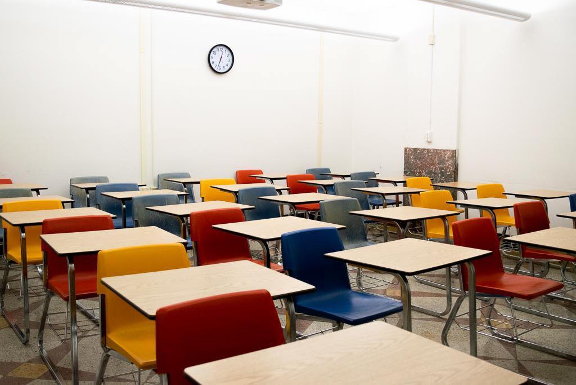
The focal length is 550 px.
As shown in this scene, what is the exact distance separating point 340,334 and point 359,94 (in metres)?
8.99

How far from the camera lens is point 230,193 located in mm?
6488

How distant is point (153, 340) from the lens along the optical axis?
2.63 meters

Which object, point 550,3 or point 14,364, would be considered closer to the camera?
point 14,364

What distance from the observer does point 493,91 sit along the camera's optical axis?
796 centimetres

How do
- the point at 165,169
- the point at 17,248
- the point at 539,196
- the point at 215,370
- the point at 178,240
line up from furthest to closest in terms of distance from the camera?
the point at 165,169, the point at 539,196, the point at 17,248, the point at 178,240, the point at 215,370

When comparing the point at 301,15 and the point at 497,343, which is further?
the point at 301,15

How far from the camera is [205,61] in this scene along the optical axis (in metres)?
8.77

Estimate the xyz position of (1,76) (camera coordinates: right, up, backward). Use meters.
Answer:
(-3.75, 1.51, -7.15)

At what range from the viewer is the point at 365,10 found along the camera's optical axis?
10.1 metres

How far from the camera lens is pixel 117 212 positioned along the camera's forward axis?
621 centimetres

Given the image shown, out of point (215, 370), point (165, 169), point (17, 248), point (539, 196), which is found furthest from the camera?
point (165, 169)

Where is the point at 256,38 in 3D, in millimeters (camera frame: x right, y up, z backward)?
(-530, 2618, -9273)

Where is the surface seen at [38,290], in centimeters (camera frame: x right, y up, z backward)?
(-239, -94, -523)

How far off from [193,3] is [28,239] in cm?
431

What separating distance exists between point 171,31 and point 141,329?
21.4 feet

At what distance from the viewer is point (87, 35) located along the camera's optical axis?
7691 millimetres

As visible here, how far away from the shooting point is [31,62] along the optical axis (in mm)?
7332

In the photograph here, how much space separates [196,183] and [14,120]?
2533 millimetres

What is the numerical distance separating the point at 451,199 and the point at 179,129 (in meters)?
4.51

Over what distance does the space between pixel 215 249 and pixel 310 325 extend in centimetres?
97

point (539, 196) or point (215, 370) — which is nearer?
point (215, 370)

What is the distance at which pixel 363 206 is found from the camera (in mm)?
6531
